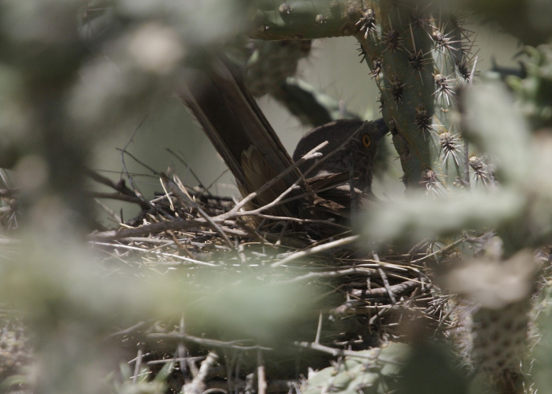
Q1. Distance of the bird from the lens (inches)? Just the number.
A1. 17.4

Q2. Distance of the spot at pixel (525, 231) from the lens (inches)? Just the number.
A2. 11.1

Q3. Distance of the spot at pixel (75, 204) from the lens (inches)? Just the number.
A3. 10.3

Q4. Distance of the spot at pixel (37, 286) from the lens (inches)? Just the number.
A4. 10.1

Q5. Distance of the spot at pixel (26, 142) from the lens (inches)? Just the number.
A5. 10.1

